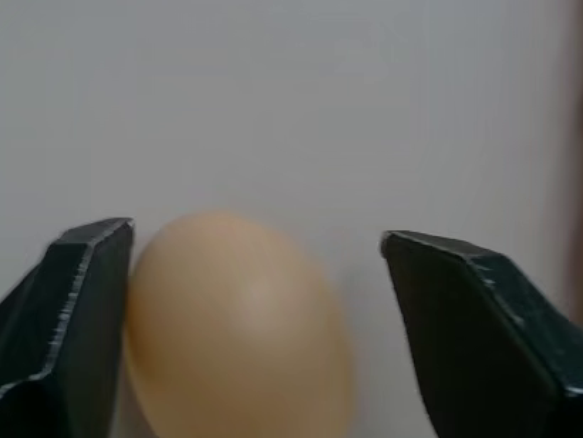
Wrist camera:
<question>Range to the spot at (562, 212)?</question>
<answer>It's about 15.6 centimeters away.</answer>
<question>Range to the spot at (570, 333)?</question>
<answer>It's about 6.8 centimeters away.</answer>
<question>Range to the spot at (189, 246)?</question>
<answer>It's about 9.3 centimeters away.</answer>
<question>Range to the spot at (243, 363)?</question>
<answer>It's about 8.4 centimeters away.</answer>
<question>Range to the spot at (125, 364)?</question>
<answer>It's about 9.9 centimeters away.</answer>
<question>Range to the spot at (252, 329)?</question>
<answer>It's about 8.5 centimeters away.</answer>
